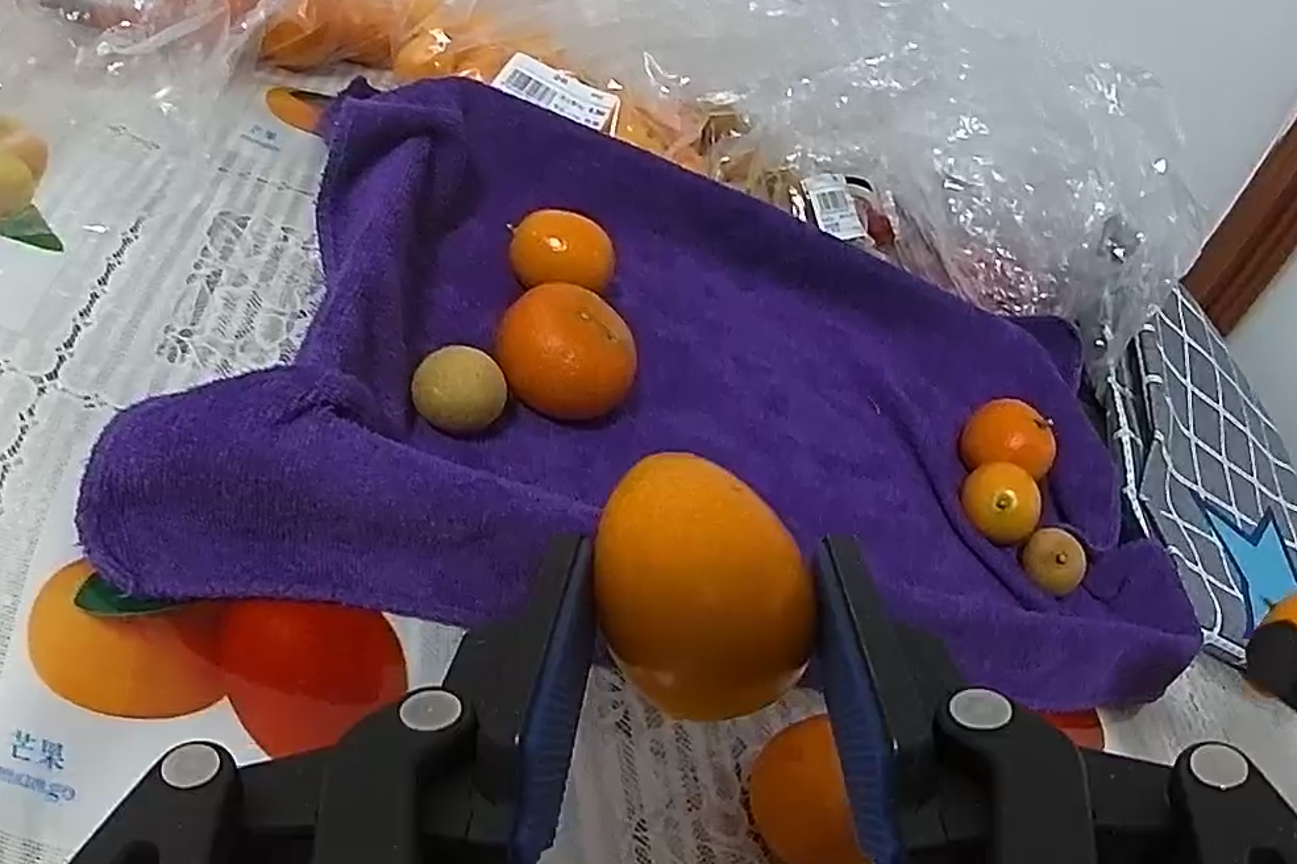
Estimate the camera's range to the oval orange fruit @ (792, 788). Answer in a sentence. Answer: The oval orange fruit @ (792, 788) sits 15.8 cm from the camera.
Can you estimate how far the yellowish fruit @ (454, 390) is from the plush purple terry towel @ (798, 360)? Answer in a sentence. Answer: Taking depth into account, the plush purple terry towel @ (798, 360) and the yellowish fruit @ (454, 390) are 17.1 cm apart.
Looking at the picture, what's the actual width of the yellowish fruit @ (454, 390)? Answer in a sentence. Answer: The real-world width of the yellowish fruit @ (454, 390) is close to 2.6 cm.
